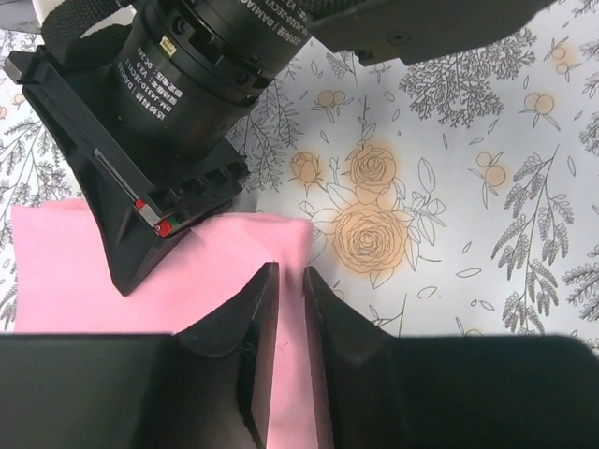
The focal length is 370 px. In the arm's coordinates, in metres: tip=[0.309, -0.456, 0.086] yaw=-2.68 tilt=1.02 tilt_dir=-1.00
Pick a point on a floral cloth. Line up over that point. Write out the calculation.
Floral cloth: at (442, 175)
Spot straight below the gripper: (297, 272)
Gap right in the image ≈ 0.075 m
Gap up in the image ≈ 0.055 m
Image right, in the arm's axes = (cos(yaw), sin(yaw)) = (cos(-2.68), sin(-2.68)) = (-0.895, -0.445)
Image up, in the arm's axes = (-sin(yaw), cos(yaw)) = (0.445, -0.895)
Move = gap right · image right + gap up · image up = 0.075 · (-0.895, -0.445) + 0.055 · (0.445, -0.895) = (-0.043, -0.083) m
Goal = tip + move = (0.309, -0.456) + (-0.043, -0.083) = (0.266, -0.539) m
Distance to move = √((-0.043)² + (-0.083)²) = 0.093 m
Lined up before moving (within 0.02 m)? 0.093 ≥ 0.02, so no
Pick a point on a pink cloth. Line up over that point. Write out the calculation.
Pink cloth: at (67, 294)
Spot straight below the gripper: (297, 272)
Gap right in the image ≈ -0.146 m
Gap up in the image ≈ -0.013 m
Image right, in the arm's axes = (cos(yaw), sin(yaw)) = (cos(-2.68), sin(-2.68)) = (-0.895, -0.445)
Image up, in the arm's axes = (-sin(yaw), cos(yaw)) = (0.445, -0.895)
Move = gap right · image right + gap up · image up = -0.146 · (-0.895, -0.445) + (-0.013) · (0.445, -0.895) = (0.125, 0.077) m
Goal = tip + move = (0.309, -0.456) + (0.125, 0.077) = (0.434, -0.379) m
Distance to move = √(0.125² + 0.077²) = 0.147 m
Lined up before moving (within 0.02 m)? 0.147 ≥ 0.02, so no
